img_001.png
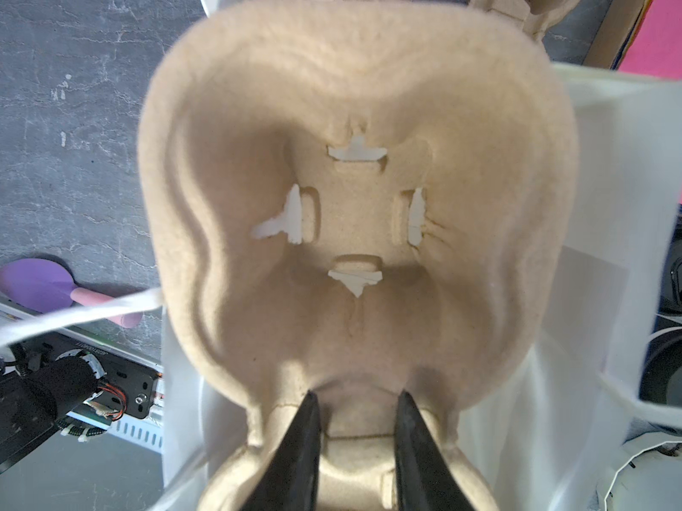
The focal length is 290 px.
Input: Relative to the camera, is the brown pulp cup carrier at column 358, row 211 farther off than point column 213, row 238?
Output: yes
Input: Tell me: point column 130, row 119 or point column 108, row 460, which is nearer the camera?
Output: point column 130, row 119
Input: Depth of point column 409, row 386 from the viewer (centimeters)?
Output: 9.0
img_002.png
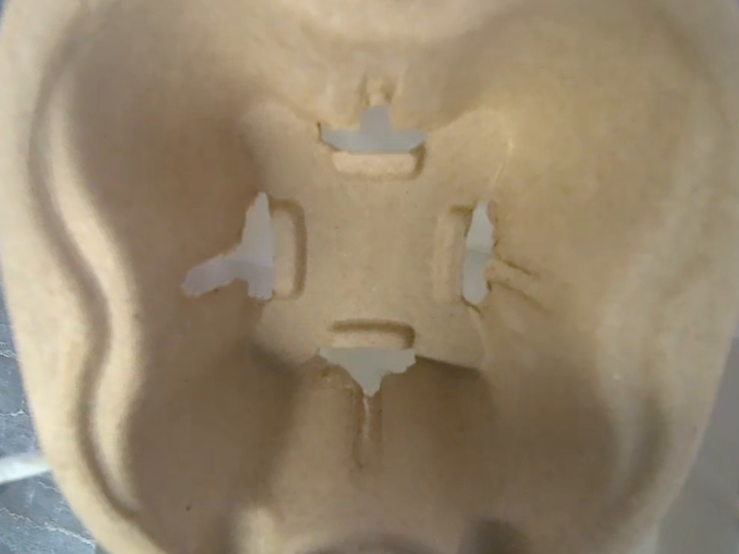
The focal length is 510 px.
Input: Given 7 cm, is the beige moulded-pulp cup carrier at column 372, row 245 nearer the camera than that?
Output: no
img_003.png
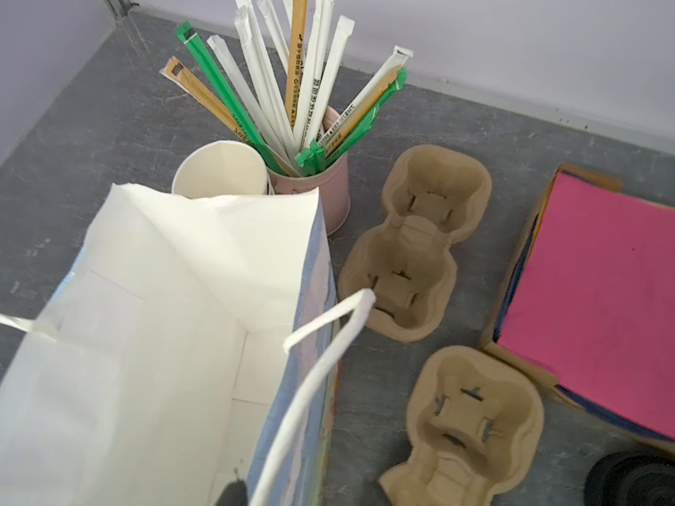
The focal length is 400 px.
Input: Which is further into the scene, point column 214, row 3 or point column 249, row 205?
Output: point column 214, row 3
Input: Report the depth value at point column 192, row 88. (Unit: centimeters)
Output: 34.0
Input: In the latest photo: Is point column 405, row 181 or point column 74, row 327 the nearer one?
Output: point column 74, row 327
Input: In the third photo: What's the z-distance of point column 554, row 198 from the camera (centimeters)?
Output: 42.7
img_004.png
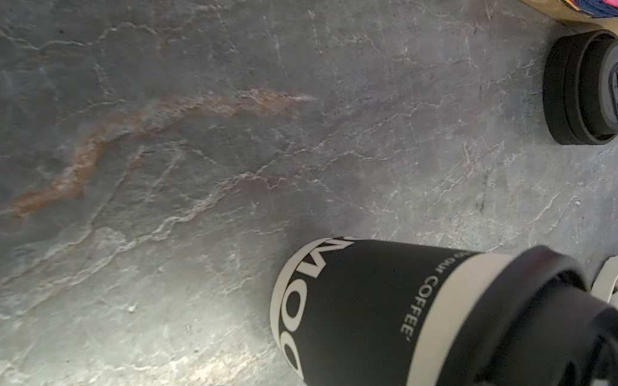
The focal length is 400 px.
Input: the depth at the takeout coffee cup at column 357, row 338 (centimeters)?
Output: 13.3
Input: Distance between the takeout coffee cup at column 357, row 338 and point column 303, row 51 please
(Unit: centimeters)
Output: 12.4
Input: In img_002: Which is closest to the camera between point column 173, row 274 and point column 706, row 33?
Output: point column 706, row 33
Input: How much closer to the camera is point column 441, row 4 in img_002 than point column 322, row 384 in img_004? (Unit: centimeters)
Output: 8.7
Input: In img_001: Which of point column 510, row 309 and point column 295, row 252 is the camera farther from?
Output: point column 295, row 252
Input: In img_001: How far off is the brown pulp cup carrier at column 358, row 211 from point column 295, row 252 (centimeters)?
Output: 2.9
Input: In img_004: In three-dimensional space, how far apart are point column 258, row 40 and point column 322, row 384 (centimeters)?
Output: 13.4
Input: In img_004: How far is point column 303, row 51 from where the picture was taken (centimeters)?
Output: 19.1
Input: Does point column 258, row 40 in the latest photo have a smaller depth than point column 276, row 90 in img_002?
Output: no
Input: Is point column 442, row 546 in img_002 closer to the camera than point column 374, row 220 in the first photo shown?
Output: yes
